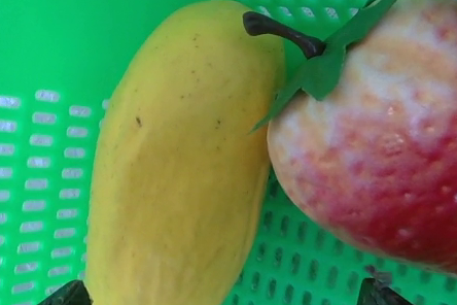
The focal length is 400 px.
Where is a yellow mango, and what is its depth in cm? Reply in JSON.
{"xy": [182, 165], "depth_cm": 10.6}
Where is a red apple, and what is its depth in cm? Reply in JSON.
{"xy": [413, 161], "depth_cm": 7.9}
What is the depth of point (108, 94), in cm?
13.3
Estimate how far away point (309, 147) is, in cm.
9.1
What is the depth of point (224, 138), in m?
0.11
